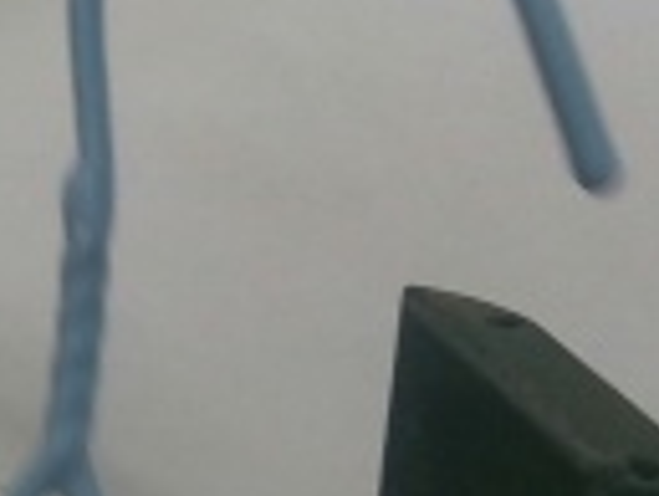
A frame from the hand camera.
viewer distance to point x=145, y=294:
24.8cm
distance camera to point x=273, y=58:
29.5cm
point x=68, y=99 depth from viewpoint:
28.6cm
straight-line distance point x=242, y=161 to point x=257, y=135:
0.9cm
